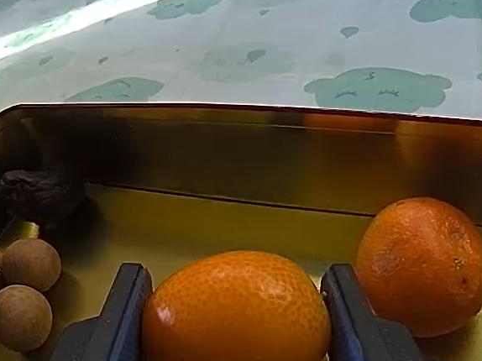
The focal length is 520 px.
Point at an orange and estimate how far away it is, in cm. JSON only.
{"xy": [235, 331], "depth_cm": 9.4}
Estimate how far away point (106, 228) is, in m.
0.219
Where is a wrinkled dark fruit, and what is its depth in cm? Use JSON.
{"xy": [39, 198], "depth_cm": 20.7}
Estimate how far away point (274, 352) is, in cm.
9.4
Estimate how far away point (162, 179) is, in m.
0.217
